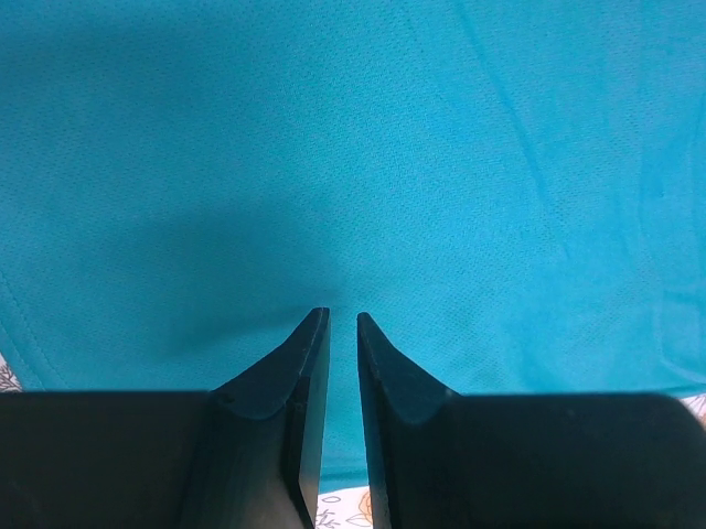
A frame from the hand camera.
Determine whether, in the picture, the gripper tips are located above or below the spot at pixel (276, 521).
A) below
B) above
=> B
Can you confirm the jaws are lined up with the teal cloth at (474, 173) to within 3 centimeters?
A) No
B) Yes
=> A
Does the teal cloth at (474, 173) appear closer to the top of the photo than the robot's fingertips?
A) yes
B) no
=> A
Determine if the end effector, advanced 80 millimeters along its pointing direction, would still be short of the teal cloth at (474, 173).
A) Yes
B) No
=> B
